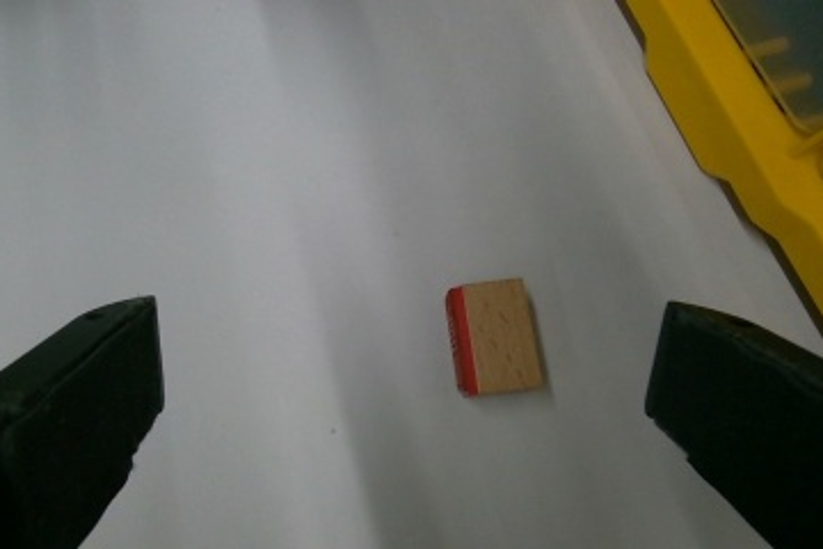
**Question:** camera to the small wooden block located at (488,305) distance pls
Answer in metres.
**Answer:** about 0.16 metres

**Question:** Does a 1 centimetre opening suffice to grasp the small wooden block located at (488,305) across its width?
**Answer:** no

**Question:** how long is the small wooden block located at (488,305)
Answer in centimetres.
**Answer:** about 4 centimetres

